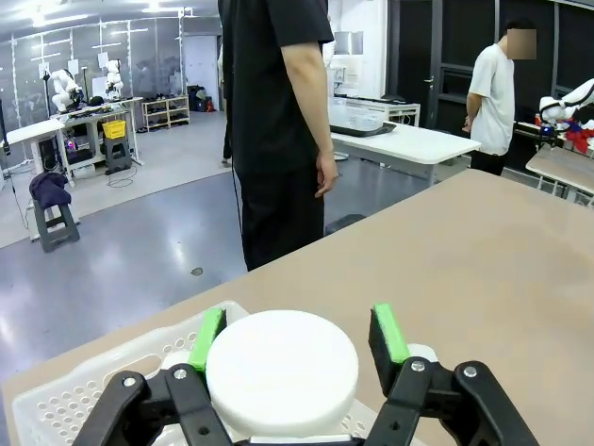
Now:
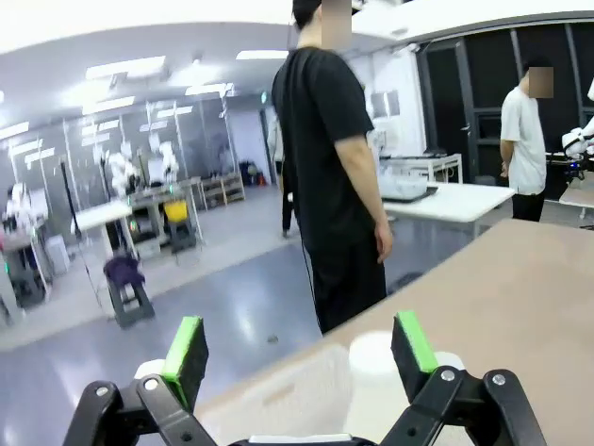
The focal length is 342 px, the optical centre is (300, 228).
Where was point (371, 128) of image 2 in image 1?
[329, 41]
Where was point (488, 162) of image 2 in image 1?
[447, 118]
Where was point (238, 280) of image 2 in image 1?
[169, 206]
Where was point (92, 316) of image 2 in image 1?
[16, 239]
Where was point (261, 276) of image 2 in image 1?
[194, 204]
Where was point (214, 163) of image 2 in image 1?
[163, 85]
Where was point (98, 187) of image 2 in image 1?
[42, 104]
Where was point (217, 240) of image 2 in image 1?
[154, 163]
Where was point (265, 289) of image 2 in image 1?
[196, 218]
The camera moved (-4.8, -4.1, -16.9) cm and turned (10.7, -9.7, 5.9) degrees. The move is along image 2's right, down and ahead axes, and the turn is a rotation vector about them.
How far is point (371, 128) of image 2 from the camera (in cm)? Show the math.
Match in image 1: (329, 41)
Lens distortion: too large to triangulate
Estimated depth ≈ 101.2 cm
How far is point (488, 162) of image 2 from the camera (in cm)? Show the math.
Match in image 1: (447, 118)
Lens distortion: too large to triangulate
Estimated depth ≈ 426.3 cm
